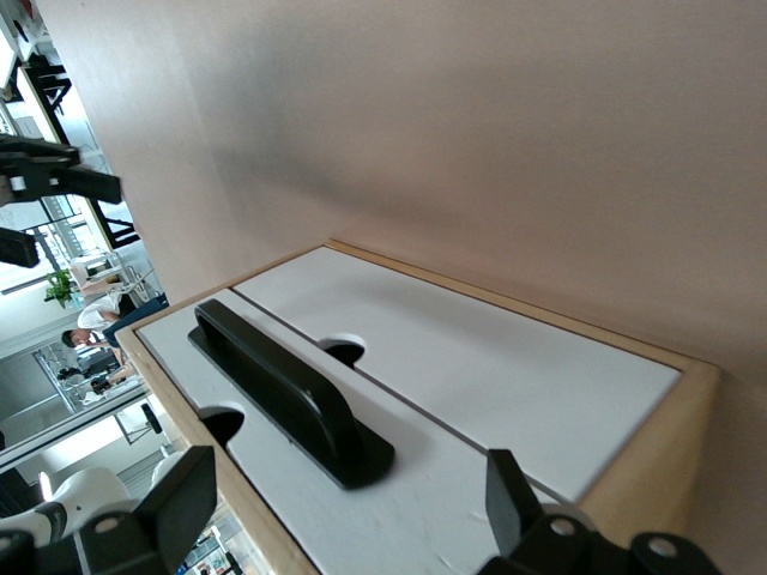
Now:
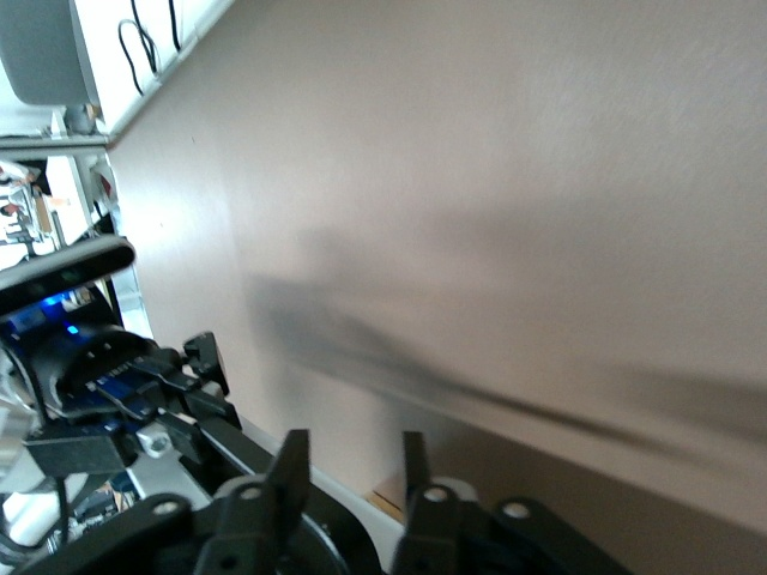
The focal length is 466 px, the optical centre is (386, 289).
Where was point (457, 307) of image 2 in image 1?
out of view
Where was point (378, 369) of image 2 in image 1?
[320, 85]
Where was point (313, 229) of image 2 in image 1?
out of view
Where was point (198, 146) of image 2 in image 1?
out of view
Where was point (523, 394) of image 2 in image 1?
[465, 37]
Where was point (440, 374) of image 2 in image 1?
[381, 56]
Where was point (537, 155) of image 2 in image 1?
out of view
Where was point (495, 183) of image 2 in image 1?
out of view
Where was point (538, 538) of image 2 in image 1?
on the gripper
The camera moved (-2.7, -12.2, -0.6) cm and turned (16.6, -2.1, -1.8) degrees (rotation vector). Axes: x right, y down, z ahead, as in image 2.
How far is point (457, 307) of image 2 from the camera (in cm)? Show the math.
In image 1: out of view, so can't triangulate
Depth ≈ 30.9 cm
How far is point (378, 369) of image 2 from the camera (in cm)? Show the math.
In image 1: (320, 85)
Lens distortion: small
With the camera's turn undone = (320, 85) rotated by (-16.6, 2.1, 1.8) degrees = (346, 230)
Parallax in y = 230 - 369 = -139 px
Pixels from centre = 230 - 289 = -59 px
Depth = (focal length × move down - pixels from centre × move ahead) / parallax = (466 × (-12.2) - (-59) × (-0.6)) / (-139) = (-5685.2 - 35.4) / (-139) = -5720.6 / (-139) = 41.2 cm
